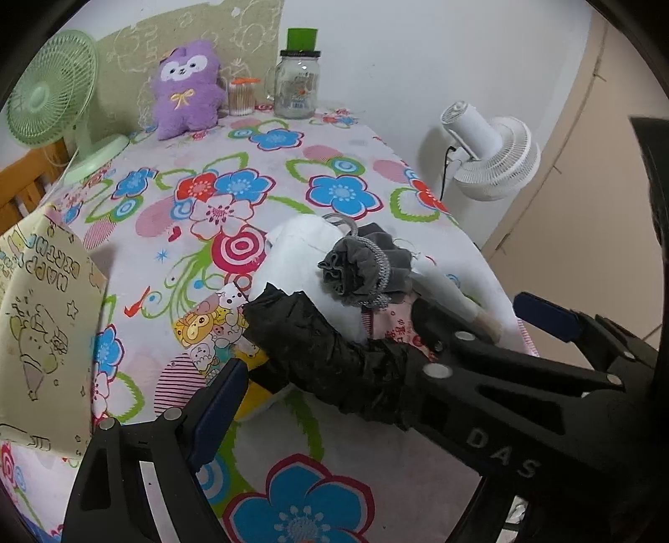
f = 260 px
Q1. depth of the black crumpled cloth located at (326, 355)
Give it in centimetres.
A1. I'd say 11.6 cm.

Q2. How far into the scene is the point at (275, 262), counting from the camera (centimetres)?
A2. 16.1 cm from the camera.

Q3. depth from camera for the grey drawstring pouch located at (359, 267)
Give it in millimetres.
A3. About 140 mm.

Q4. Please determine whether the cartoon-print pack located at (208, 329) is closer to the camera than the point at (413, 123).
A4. yes

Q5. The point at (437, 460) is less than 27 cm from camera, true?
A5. yes

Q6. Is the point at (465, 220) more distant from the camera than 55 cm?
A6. yes

